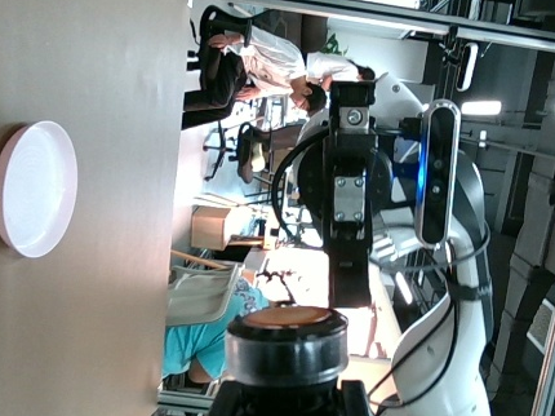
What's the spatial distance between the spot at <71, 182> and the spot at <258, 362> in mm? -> 702
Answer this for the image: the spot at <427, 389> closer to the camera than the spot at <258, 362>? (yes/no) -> no
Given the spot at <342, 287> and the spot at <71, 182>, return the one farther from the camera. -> spot at <71, 182>
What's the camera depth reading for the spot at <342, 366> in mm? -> 141
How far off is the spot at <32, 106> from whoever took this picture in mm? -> 676
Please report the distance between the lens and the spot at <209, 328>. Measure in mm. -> 1928
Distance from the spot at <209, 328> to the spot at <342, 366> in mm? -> 1855
